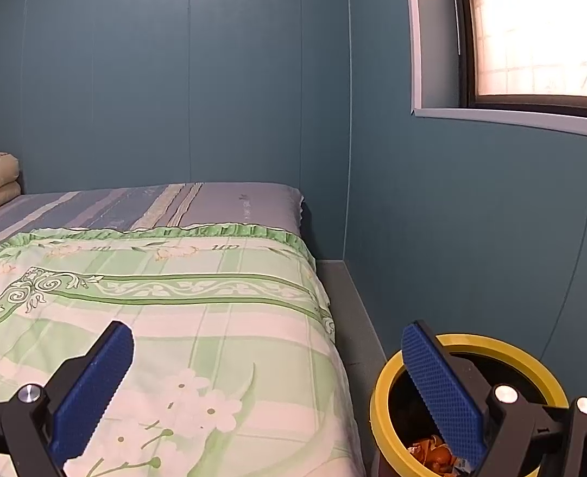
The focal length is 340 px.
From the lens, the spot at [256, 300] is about 570 mm away.
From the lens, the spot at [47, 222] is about 1138 mm away.
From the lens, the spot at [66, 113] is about 1544 mm away.
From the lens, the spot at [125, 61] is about 1481 mm away.
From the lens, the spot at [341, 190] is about 1817 mm away.
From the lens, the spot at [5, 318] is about 468 mm away.
